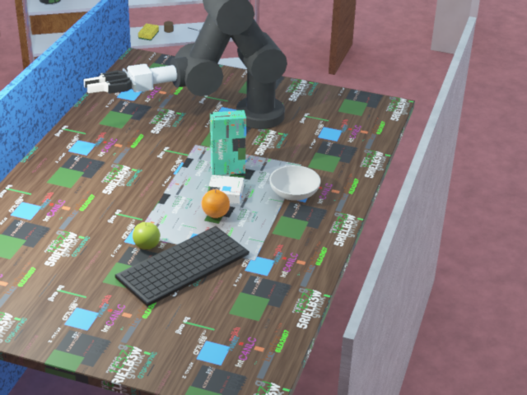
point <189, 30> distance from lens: 416 cm.
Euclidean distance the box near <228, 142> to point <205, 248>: 36 cm.
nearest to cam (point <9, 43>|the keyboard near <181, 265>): The keyboard near <181, 265>.
